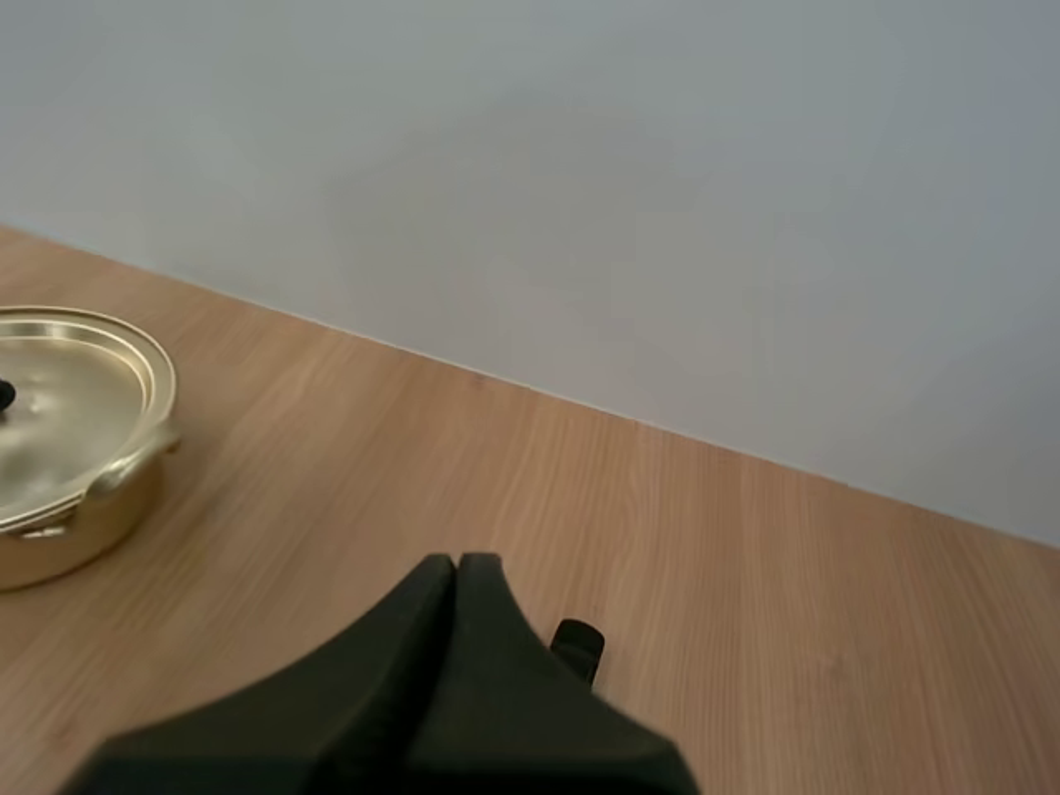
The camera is 0.33 m above the tabletop.
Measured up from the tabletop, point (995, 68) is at 0.29 m.
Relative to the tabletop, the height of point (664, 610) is 0.00 m.
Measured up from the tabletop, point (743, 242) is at 0.17 m.
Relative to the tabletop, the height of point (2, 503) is 0.07 m.
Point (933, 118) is 0.26 m above the tabletop.
